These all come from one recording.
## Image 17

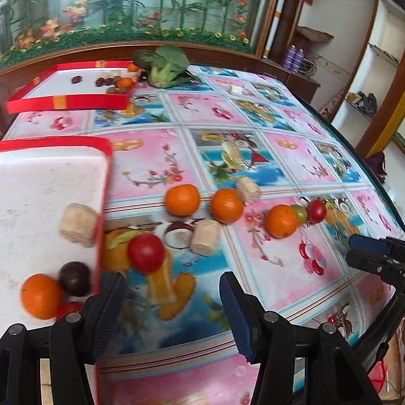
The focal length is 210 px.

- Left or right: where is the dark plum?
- left
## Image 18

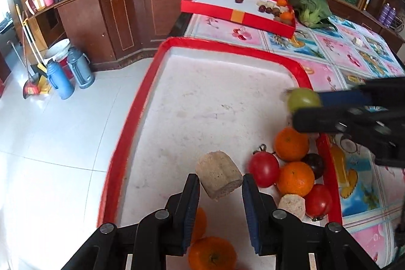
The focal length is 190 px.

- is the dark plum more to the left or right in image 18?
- right
